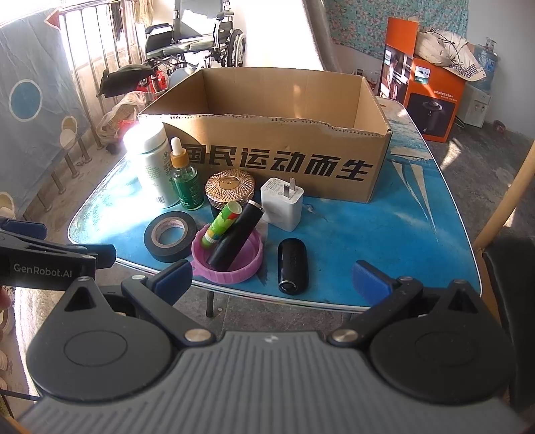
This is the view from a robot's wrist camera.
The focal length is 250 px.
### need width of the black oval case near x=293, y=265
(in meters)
0.031 m

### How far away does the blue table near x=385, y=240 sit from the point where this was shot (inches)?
11.2 in

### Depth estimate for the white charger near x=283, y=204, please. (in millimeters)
270 mm

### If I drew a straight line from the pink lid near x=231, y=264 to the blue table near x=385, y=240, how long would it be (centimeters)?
18.5 cm

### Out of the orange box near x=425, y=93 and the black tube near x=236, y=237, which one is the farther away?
the orange box

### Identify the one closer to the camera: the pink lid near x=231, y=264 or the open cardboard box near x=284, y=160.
the pink lid

